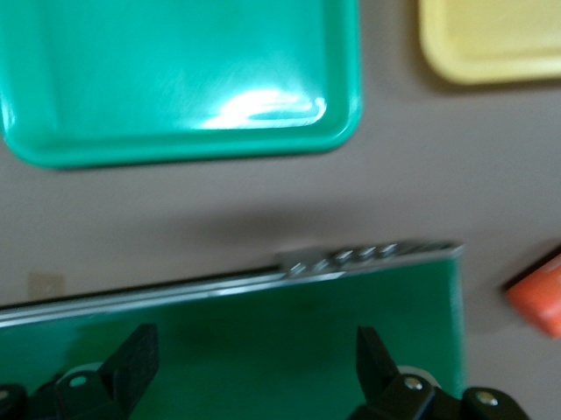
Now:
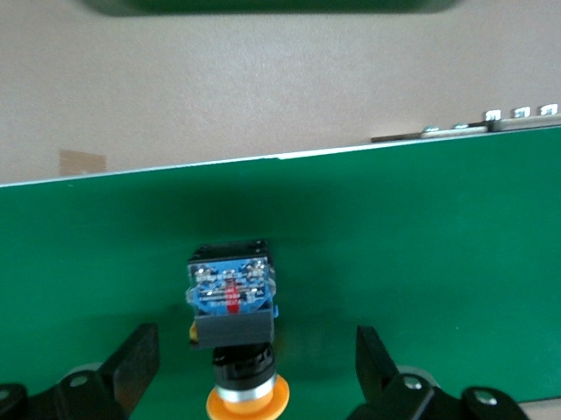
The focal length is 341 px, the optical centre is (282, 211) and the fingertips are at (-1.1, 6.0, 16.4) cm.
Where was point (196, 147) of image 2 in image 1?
[140, 266]
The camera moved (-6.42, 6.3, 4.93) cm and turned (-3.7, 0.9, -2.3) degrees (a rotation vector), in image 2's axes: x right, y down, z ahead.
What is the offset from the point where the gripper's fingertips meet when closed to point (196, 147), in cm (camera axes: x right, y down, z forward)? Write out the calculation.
Match in image 1: (140, 266)
Lens distortion: small
Without the rotation = (140, 266) rotated by (3.7, -0.9, 2.3) degrees = (133, 238)
Parallax in y = 238 − 147 = 91 px
Pixels from centre = 238 − 211 = 27 px
Depth = (focal length × move down − pixels from centre × move ahead) ÷ parallax = (341 × 6.3 − 27 × 4.93) ÷ 91 = (2148.3 − 133.11) ÷ 91 = 2015.19 ÷ 91 = 22.1 cm
Right of the camera = (x − centre x) × depth ÷ focal length = (196 − 282) × 22.1 ÷ 341 = -5.6 cm
Down from the camera = (y − centre y) × depth ÷ focal length = (147 − 211) × 22.1 ÷ 341 = -4.1 cm
From the fingertips = (right, down, depth) − fingertips = (-5.6, -4.1, 22.1) − (-1.1, 6.0, 16.4) = (-4.5, -10.1, 5.7) cm
Would the fingertips close on that exact spot? no
